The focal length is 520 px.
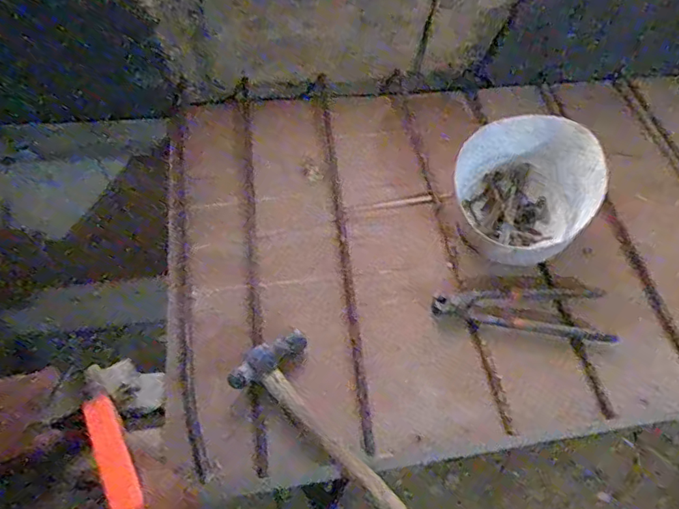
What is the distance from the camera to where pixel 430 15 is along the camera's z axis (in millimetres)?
798

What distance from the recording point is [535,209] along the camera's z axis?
72.8cm

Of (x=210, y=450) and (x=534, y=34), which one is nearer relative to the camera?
(x=210, y=450)

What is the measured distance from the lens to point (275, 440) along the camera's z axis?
0.56m

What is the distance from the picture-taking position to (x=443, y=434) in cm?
57.7

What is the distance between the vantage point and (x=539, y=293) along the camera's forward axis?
0.67 metres

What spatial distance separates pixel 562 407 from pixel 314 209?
1.322ft

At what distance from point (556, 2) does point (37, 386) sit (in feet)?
2.84

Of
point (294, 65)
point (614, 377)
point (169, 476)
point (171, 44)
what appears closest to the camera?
point (169, 476)

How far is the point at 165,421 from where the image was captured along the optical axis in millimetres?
582

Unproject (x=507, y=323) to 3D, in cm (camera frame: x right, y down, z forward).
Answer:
(21.0, 8.6, 64.9)

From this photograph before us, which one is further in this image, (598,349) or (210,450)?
(598,349)

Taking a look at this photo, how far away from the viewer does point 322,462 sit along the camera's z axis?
0.55 metres

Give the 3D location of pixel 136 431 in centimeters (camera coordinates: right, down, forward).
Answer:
(-22.5, 19.6, 57.6)

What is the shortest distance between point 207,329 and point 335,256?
0.19 metres

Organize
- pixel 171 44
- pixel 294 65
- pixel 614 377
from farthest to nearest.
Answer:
pixel 294 65
pixel 171 44
pixel 614 377

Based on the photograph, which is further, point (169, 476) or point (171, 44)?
point (171, 44)

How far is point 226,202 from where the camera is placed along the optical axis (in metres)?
0.75

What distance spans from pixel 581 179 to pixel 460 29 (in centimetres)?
32.0

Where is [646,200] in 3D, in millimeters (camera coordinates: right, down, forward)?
(476, -84, 806)

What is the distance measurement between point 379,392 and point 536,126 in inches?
16.76

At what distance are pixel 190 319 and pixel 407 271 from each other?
28.7cm

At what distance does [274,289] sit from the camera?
0.65 metres
